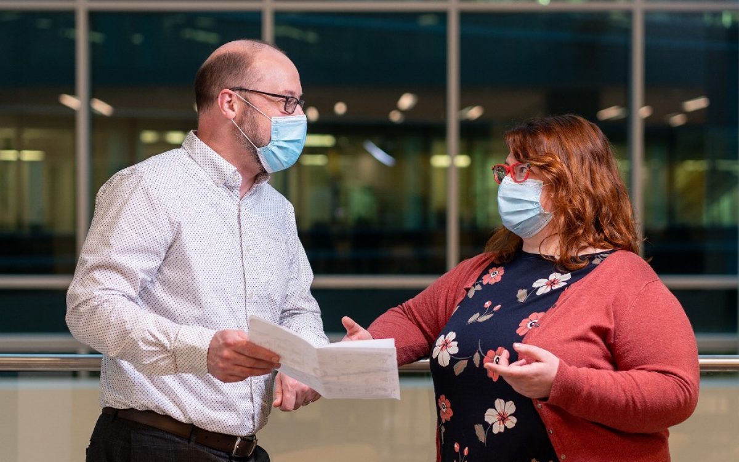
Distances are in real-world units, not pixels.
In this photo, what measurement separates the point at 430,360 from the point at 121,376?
2.58 feet

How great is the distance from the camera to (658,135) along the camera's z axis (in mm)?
7703

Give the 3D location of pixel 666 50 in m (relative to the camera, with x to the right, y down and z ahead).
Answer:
(2.76, -1.69, 7.66)

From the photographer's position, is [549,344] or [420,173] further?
[420,173]

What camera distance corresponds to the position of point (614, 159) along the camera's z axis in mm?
2139

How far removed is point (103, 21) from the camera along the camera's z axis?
7469 millimetres

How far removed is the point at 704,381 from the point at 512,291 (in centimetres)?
110

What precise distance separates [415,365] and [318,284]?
4958 mm

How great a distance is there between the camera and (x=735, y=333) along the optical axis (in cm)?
760

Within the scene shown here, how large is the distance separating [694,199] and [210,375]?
22.4ft

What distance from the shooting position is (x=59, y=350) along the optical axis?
7.41 metres

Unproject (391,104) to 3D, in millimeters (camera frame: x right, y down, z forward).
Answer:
(207, -1201, 7789)

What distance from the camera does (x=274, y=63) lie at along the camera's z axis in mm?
2252

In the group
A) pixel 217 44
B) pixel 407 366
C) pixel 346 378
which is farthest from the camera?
pixel 217 44

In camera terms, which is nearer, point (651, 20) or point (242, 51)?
point (242, 51)

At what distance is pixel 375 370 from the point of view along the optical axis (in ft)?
5.92

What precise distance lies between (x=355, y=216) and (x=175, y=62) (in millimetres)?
2202

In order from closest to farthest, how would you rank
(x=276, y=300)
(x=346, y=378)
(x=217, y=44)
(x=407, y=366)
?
(x=346, y=378) < (x=276, y=300) < (x=407, y=366) < (x=217, y=44)

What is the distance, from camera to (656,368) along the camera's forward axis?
1806 mm

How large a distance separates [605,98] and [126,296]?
20.9 feet

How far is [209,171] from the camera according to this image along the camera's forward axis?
2.17 m

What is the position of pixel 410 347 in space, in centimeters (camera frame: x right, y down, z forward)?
(12, 33, 234)
